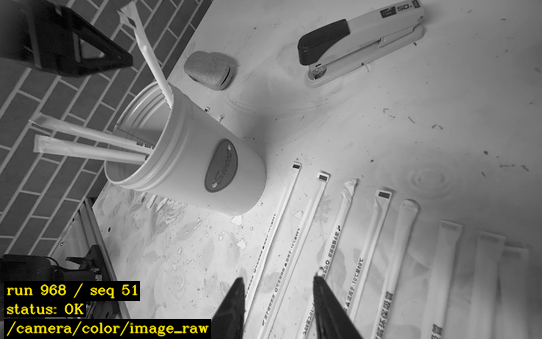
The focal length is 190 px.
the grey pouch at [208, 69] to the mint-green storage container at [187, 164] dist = 30.9 centimetres
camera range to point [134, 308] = 34.0 centimetres
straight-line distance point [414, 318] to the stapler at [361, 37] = 28.8 centimetres
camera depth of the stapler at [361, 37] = 24.0 centimetres
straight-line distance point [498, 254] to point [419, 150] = 10.3 centimetres
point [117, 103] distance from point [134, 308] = 51.7 centimetres
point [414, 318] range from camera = 16.7 centimetres
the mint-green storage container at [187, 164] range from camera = 17.8 centimetres
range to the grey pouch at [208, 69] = 40.5 centimetres
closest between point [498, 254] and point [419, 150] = Point [498, 254]
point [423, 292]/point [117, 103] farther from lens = Point [117, 103]
